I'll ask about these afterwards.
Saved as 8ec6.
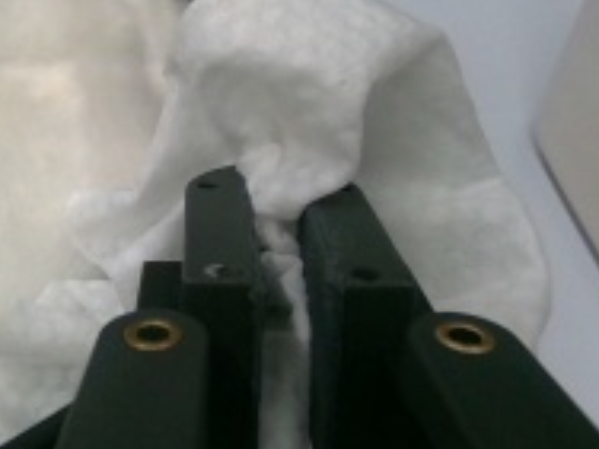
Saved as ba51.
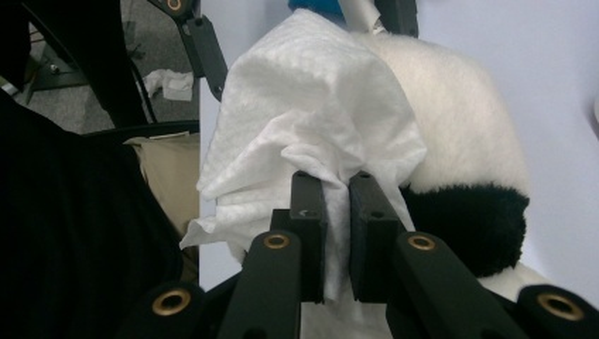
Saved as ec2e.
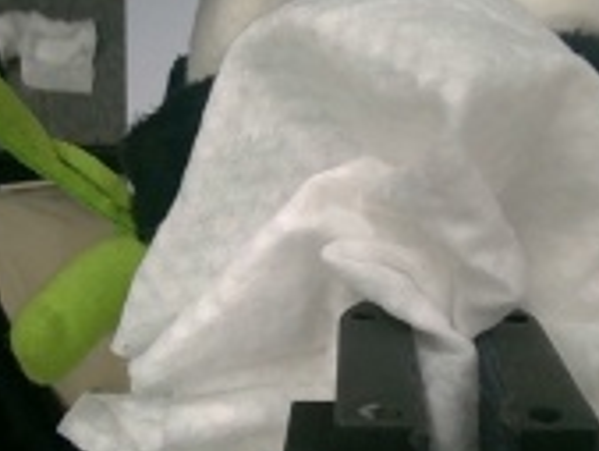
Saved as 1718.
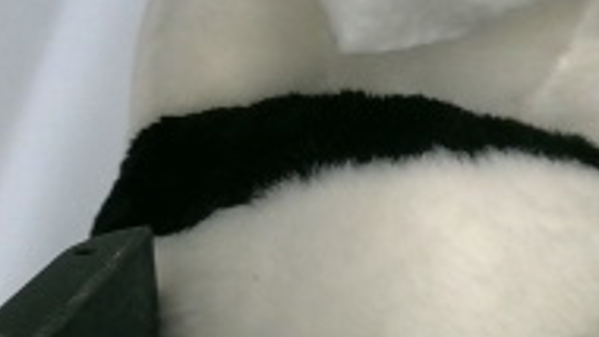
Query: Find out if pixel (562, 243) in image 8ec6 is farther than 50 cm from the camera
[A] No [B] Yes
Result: [A]
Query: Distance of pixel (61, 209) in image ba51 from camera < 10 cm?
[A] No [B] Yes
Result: [A]
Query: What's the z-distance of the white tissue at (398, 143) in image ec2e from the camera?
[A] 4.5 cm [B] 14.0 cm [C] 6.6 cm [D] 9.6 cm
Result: [D]
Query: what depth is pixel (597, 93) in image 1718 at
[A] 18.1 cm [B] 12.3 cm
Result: [B]
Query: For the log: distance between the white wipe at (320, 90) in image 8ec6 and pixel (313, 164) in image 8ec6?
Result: 1.2 cm.
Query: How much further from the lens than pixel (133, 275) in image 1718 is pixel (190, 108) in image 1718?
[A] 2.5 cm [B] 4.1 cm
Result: [B]
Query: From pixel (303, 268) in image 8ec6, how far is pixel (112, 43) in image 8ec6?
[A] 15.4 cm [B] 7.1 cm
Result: [B]
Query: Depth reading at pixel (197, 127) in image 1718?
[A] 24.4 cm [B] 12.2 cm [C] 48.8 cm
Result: [B]
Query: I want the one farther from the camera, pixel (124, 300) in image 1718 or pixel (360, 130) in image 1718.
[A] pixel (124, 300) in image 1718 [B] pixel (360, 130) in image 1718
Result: [B]
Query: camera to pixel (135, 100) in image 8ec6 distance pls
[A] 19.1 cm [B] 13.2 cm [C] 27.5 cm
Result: [B]
